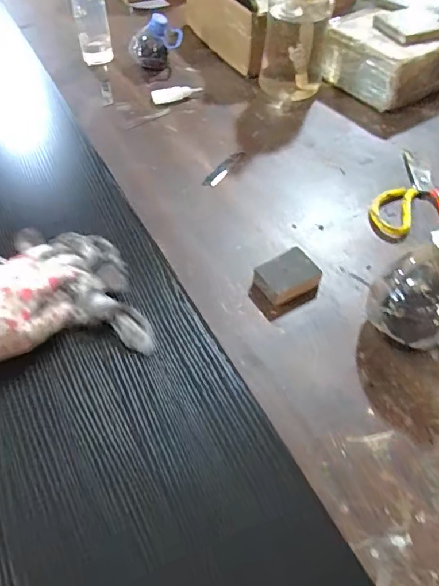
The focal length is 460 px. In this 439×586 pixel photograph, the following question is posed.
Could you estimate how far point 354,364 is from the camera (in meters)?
0.512

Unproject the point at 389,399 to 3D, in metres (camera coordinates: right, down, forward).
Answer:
(0.175, 0.109, 0.486)

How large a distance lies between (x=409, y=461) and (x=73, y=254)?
41.0 cm

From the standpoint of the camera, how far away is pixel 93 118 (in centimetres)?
80.1

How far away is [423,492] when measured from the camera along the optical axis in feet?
1.419

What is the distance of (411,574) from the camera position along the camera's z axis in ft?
1.305

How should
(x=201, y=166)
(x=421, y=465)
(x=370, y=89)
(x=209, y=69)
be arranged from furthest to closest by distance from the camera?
1. (x=209, y=69)
2. (x=370, y=89)
3. (x=201, y=166)
4. (x=421, y=465)

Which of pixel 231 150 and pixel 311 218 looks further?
pixel 231 150

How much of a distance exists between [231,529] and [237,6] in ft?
2.717

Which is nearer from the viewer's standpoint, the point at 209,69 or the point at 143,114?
the point at 143,114

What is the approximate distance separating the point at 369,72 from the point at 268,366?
56.3 cm

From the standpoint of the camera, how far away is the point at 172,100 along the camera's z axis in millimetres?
817

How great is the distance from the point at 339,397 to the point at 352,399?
1.3 centimetres

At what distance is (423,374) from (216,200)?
349mm

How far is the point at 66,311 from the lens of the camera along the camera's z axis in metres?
0.479

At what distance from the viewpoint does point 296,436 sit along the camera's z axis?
1.527ft

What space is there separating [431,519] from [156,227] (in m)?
0.448

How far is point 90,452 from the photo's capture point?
1.590 feet

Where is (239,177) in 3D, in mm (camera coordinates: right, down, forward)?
(30, -177, 691)

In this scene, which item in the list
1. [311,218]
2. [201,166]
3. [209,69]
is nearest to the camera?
[311,218]

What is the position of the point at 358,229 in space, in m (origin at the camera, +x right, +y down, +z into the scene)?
(0.191, -0.088, 0.629)

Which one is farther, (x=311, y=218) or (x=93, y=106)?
(x=93, y=106)

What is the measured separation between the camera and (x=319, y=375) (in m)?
0.505
